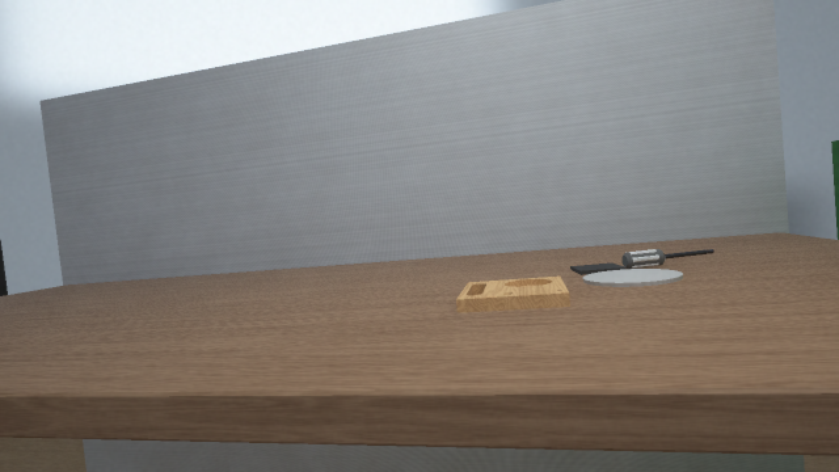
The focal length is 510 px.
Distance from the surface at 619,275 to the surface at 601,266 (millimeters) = 81
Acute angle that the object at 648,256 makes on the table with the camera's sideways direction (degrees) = 7
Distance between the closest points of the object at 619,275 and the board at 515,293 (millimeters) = 30
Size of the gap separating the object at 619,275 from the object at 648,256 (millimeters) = 19
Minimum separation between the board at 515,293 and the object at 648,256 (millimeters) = 128
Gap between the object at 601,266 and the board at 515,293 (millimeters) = 88
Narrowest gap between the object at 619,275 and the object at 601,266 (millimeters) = 11
